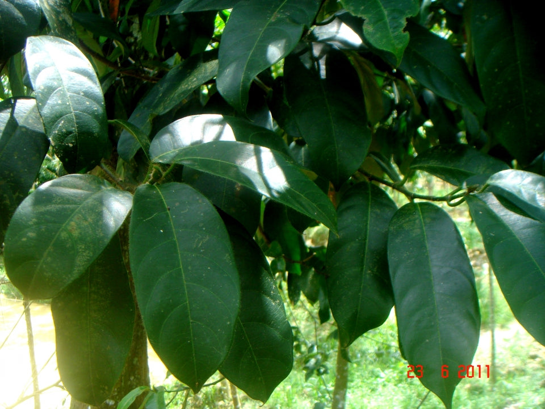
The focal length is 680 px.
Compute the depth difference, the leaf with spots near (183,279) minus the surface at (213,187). Approximately -17.2 cm.
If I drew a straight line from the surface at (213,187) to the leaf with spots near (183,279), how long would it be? Estimated: 19.3 cm.
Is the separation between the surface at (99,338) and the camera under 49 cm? no
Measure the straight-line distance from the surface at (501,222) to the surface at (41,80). Approximately 49.2 cm.
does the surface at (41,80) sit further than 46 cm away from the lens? yes
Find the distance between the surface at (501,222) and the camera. About 71.0 cm from the camera.
